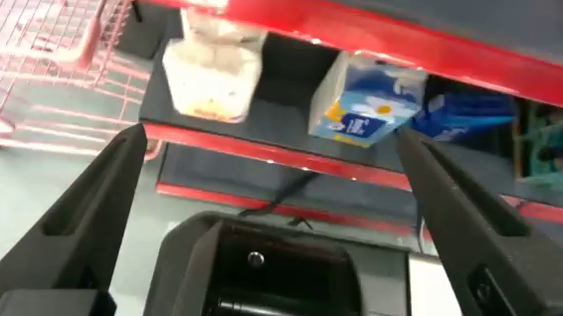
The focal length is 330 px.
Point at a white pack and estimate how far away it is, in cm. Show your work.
Position in the image: (213, 67)
Edge pixels: (166, 72), (255, 88)
Size in pixels = sqrt((255 - 166)^2 + (88 - 72)^2) = 90 px
Actual size ≈ 15.8 cm
Distance = focal length * actual size / size in pixels = 330 * 15.8 / 90 = 57.9 cm
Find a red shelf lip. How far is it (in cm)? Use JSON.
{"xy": [329, 17], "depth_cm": 28.5}
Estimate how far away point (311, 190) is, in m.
1.137
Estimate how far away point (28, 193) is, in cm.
108.8
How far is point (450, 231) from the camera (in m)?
0.094
